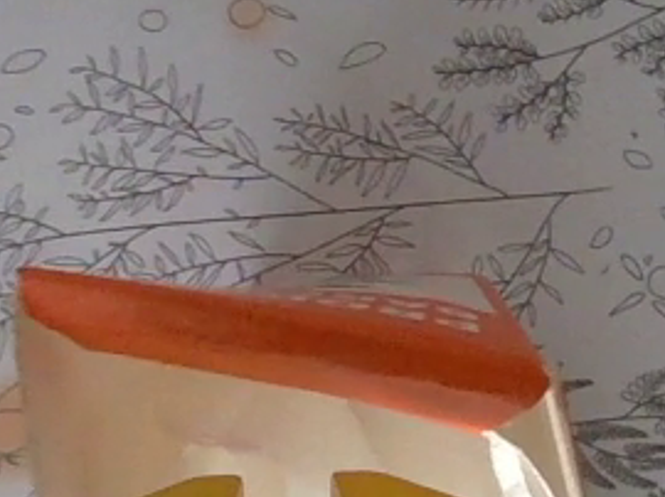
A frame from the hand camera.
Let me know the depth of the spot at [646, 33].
approximately 233 mm
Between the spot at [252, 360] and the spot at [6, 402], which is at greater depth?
the spot at [6, 402]
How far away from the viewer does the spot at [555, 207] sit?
approximately 228 mm
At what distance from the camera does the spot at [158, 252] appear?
approximately 221 mm
